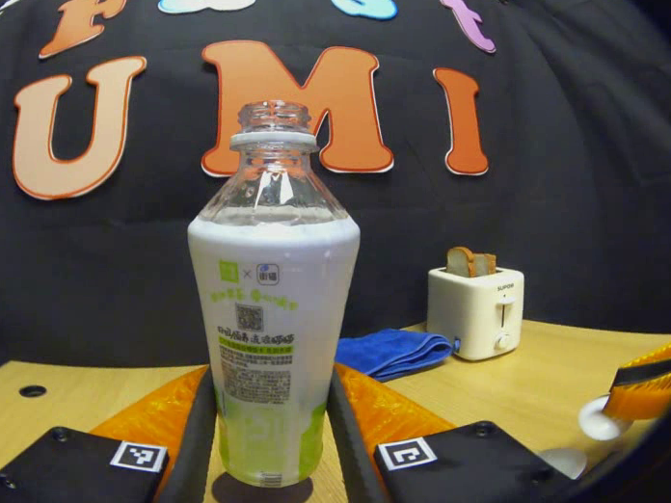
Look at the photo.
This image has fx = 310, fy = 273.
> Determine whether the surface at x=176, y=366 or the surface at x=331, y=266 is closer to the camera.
surface at x=331, y=266
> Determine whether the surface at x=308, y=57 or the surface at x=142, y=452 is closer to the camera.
surface at x=142, y=452
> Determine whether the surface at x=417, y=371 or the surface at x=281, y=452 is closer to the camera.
surface at x=281, y=452
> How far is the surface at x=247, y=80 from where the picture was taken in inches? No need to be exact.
17
